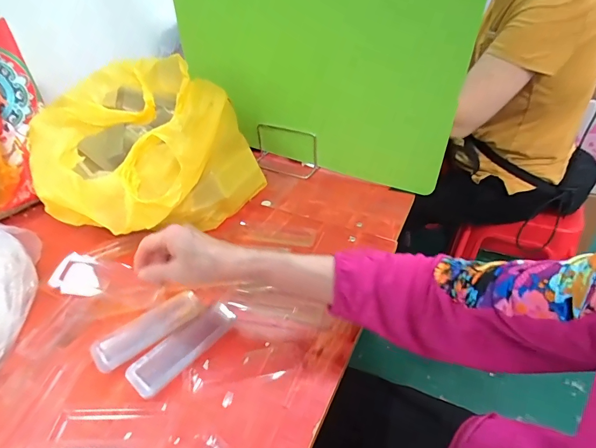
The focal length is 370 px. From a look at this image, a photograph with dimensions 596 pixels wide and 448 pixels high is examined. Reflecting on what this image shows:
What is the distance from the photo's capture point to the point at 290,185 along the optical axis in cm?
77.6

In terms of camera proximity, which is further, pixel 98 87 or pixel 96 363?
pixel 98 87

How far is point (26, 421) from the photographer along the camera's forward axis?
40.4 centimetres

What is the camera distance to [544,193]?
890mm

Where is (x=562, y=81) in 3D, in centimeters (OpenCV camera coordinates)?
(53.2, -28.7, 74.1)

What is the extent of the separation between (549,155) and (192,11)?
0.843m

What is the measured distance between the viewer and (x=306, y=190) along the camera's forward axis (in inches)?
29.85

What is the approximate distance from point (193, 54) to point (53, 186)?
50.7cm

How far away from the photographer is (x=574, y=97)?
30.26 inches

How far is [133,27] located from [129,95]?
0.594 meters

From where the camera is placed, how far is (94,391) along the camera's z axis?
0.424 metres

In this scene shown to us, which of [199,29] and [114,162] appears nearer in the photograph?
[114,162]

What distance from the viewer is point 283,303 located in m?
0.524

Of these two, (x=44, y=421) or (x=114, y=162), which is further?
(x=114, y=162)

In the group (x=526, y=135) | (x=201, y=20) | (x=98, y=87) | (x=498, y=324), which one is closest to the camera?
(x=498, y=324)

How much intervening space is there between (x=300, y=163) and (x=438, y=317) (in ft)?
1.744

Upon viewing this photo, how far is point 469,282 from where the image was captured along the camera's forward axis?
1.166 feet

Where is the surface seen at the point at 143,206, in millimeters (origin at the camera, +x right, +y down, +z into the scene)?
(-212, -24, 504)

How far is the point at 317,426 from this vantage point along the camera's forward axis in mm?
394

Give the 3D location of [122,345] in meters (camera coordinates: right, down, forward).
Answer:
(-0.221, 0.153, 0.464)

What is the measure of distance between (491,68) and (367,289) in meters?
0.565

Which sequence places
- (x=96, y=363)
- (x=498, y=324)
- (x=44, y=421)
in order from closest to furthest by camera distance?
(x=498, y=324) → (x=44, y=421) → (x=96, y=363)

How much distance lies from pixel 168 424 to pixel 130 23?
4.010ft
